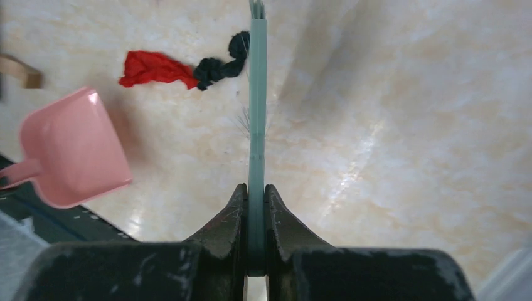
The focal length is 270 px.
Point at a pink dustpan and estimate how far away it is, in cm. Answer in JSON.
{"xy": [74, 166], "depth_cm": 37.4}
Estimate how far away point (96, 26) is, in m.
0.378
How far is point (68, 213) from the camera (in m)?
0.484
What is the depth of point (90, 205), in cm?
46.8
